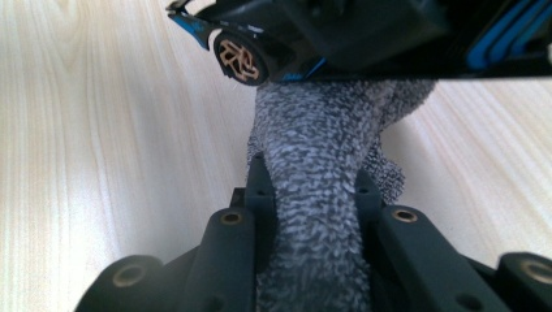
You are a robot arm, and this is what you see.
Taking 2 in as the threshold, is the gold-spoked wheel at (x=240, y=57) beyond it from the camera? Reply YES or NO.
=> YES.
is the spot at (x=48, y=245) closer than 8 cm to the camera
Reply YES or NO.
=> NO.
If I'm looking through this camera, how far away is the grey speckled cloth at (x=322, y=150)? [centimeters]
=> 7.7 cm.
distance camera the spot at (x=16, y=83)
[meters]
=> 0.202 m.
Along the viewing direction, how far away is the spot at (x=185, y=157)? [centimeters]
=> 16.7 cm.
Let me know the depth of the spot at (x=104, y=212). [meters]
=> 0.158 m.
